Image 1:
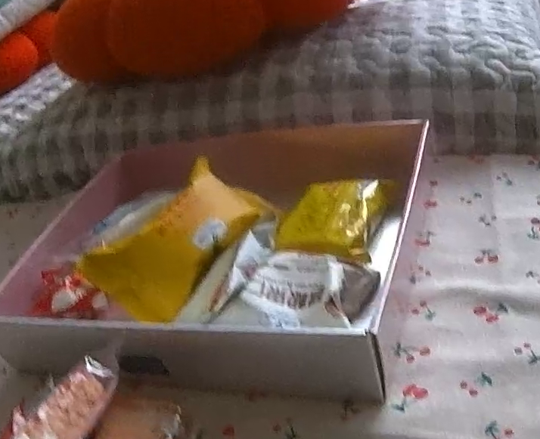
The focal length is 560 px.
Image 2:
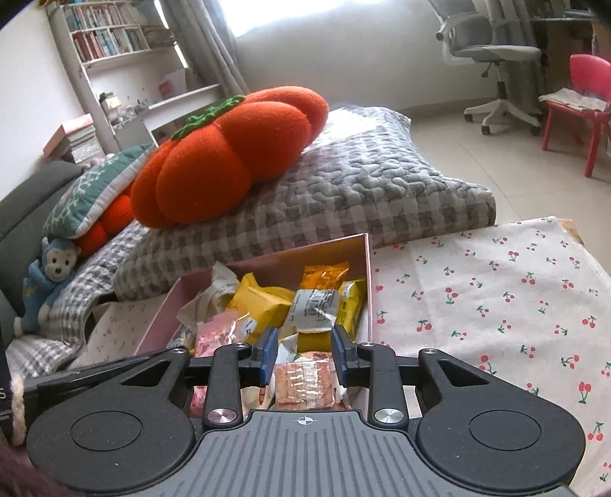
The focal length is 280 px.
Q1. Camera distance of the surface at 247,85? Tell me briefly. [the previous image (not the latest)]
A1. Roughly 474 mm.

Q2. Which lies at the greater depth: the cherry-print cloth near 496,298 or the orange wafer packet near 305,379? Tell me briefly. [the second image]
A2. the cherry-print cloth

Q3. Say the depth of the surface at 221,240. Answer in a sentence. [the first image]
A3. That's 333 mm.

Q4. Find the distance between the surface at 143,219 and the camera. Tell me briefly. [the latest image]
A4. Approximately 410 mm.

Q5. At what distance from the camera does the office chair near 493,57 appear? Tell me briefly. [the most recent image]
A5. 915 mm or so.

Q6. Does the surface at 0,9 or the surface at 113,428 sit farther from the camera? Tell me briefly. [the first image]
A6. Farther: the surface at 0,9

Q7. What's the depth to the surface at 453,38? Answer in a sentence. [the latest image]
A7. It's 1031 mm away.

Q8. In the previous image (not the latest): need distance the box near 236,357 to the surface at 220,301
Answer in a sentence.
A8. It comes to 32 mm.

